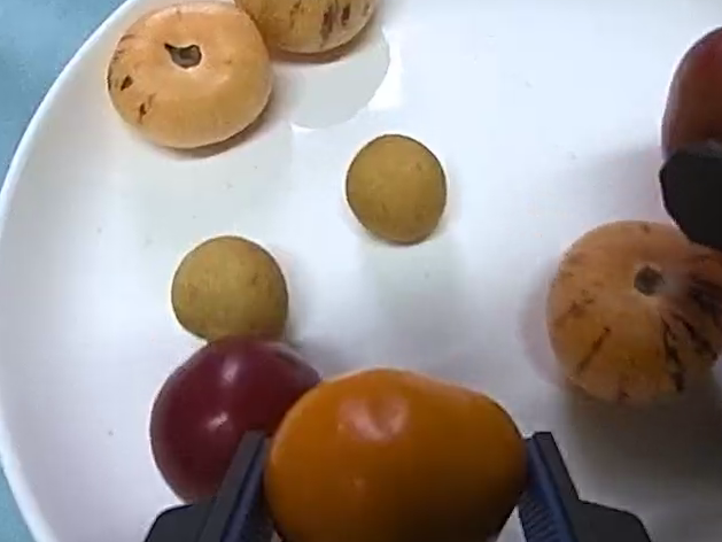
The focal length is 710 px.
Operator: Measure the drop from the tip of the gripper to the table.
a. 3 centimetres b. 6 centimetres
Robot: a. 3 centimetres
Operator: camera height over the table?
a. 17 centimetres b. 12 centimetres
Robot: a. 17 centimetres
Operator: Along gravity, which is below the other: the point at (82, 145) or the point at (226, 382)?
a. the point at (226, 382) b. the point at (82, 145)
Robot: b. the point at (82, 145)
